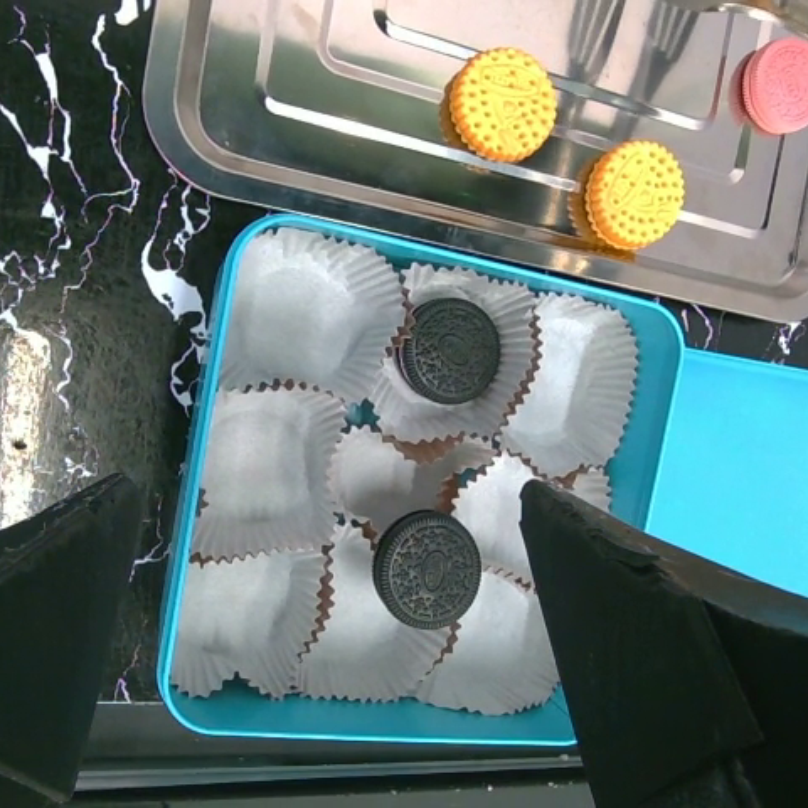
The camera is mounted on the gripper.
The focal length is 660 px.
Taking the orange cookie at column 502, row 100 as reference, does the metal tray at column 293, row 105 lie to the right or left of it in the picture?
left
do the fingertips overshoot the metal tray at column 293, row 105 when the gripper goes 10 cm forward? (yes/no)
No
